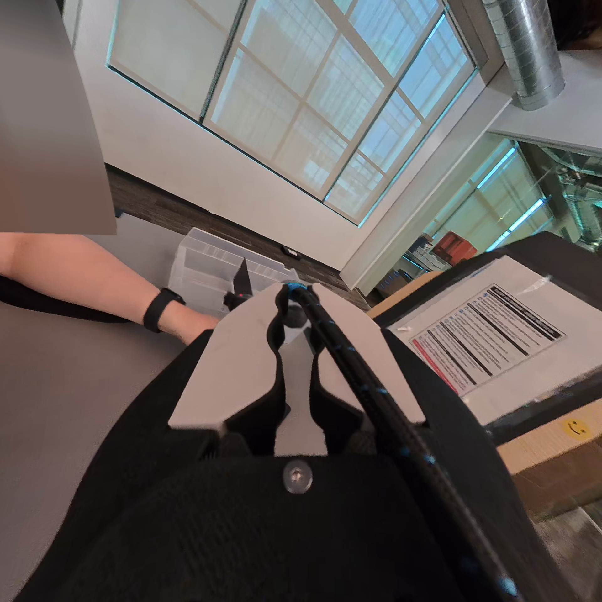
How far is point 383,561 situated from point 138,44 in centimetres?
307.2

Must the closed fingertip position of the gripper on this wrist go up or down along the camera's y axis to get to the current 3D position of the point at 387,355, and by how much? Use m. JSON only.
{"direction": "down", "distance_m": 0.025}

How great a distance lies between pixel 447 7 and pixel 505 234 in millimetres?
3751

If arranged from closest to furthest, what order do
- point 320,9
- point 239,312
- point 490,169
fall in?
point 239,312
point 320,9
point 490,169

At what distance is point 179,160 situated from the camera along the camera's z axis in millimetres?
2434

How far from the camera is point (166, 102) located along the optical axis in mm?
2205

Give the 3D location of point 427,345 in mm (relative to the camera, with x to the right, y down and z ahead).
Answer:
(233, 81, 466)

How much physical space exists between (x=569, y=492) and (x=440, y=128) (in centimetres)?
363.0

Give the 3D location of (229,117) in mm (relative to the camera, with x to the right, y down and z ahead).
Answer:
(-678, -1750, 2412)

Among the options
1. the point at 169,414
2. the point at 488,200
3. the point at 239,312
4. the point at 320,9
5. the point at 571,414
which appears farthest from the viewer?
the point at 488,200

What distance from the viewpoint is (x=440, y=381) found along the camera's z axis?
2.95 inches

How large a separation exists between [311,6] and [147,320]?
3.08 m

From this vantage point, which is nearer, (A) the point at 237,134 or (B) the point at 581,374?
(B) the point at 581,374

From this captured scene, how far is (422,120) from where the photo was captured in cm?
297.4

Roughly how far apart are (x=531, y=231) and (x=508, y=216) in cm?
95.3

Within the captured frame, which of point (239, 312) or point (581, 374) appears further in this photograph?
point (581, 374)

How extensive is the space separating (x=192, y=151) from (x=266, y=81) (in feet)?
3.07

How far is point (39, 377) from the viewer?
0.30m

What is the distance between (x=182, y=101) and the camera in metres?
2.24

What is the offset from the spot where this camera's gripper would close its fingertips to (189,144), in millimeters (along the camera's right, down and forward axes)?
(-1053, -1467, 2237)

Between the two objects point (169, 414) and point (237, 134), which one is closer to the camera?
point (169, 414)

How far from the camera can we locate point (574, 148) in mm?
2238

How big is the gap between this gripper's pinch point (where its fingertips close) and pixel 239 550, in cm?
11.5

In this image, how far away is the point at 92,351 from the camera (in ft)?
1.15

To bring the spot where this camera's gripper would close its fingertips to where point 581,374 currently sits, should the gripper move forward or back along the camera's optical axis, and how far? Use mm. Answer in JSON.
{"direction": "forward", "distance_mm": 187}

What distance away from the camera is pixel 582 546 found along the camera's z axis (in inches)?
79.98

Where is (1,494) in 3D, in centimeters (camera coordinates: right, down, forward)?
(-26.2, 16.9, 22.0)
